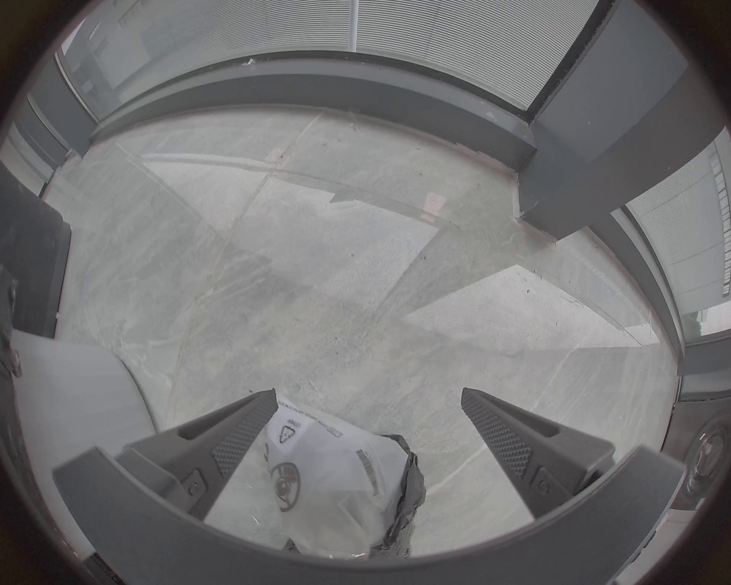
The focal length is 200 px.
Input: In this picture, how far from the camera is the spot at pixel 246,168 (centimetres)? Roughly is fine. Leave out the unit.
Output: 17
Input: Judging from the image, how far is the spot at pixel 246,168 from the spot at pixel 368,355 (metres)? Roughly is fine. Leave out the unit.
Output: 0.22
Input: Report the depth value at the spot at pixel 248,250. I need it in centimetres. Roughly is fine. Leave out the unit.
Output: 16
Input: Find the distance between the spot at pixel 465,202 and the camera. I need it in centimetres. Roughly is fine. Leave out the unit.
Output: 18
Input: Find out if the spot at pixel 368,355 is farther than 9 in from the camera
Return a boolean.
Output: False
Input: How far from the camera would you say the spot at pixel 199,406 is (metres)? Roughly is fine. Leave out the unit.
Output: 0.13
